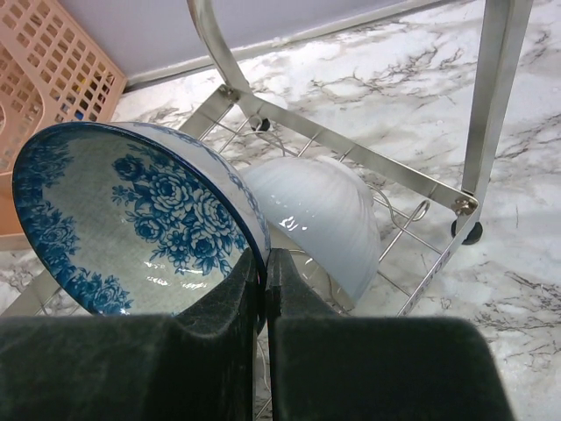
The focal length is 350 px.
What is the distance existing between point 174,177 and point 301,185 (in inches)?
2.63

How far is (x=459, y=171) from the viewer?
0.314 metres

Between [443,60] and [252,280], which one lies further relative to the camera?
[443,60]

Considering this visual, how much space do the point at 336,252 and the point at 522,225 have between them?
190 millimetres

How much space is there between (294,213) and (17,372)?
0.508 ft

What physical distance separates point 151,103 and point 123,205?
421 mm

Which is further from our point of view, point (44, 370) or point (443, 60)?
point (443, 60)

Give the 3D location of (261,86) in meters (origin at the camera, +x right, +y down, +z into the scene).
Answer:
(-0.028, -0.170, 0.467)

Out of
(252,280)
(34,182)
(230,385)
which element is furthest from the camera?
(34,182)

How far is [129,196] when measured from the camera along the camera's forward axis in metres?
0.174

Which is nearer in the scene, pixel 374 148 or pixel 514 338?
pixel 514 338

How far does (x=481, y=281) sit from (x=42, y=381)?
29.7 cm

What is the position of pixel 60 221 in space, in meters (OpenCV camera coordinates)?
(-0.108, 0.005, 0.165)

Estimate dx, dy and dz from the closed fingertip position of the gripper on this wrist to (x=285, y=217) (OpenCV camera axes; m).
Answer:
(0.008, -0.015, 0.032)

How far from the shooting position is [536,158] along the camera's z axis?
0.295 metres

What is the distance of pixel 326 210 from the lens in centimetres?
18.5

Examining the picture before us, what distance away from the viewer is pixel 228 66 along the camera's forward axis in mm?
347

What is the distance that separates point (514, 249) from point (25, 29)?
607mm

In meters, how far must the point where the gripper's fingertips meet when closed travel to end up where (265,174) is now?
0.065

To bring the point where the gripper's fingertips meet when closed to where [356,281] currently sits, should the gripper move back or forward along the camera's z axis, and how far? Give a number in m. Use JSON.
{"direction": "forward", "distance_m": 0.043}

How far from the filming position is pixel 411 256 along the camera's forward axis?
0.963 ft

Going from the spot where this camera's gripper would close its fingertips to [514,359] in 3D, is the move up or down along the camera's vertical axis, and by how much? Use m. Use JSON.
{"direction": "down", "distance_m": 0.084}

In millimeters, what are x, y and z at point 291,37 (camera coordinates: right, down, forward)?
(13, -253, 498)

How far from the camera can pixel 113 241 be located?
18.1 cm

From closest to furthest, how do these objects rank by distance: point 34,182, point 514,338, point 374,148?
1. point 34,182
2. point 514,338
3. point 374,148

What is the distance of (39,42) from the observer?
0.458 metres

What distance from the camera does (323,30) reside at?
47.8cm
